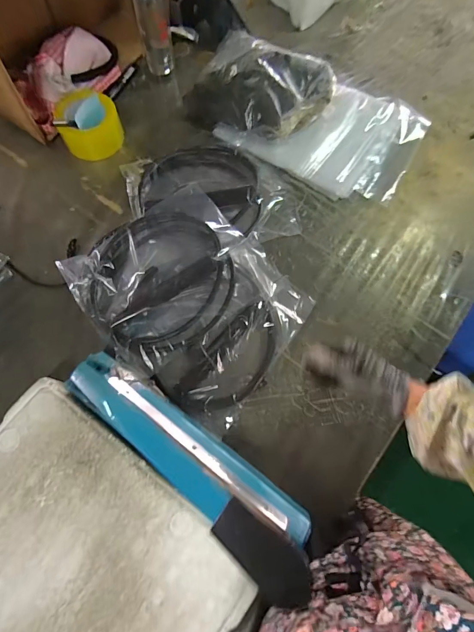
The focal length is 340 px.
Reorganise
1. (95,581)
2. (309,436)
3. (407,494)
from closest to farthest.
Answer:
(95,581) < (309,436) < (407,494)

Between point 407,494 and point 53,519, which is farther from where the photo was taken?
point 407,494

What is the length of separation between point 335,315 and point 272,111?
0.410 metres

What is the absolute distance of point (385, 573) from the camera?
29.7 centimetres

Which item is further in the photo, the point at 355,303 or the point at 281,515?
the point at 355,303

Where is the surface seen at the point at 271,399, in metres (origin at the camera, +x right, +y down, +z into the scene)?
(0.055, 0.134, 0.547)

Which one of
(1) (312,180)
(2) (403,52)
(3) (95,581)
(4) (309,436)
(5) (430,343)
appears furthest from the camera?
(2) (403,52)

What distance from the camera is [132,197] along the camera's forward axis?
63.0 centimetres

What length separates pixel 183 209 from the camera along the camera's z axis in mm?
626

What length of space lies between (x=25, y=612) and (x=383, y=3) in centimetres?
136.4

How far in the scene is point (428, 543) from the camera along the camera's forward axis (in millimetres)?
441

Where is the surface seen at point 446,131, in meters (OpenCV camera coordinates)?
(0.447, -0.395, 0.729)

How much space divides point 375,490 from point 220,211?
40.20 inches

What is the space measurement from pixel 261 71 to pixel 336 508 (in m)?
0.767

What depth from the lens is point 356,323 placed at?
1.963 feet

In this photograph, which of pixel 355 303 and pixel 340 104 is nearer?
pixel 355 303

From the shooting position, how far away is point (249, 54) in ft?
2.230

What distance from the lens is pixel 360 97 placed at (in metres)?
0.738

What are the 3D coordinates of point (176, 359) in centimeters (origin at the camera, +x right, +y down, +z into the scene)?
(-9.7, 7.0, 54.4)

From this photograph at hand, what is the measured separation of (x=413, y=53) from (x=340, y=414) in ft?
2.789

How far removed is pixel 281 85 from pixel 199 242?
1.195 ft

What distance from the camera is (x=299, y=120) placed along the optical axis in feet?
2.207

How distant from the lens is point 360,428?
539mm
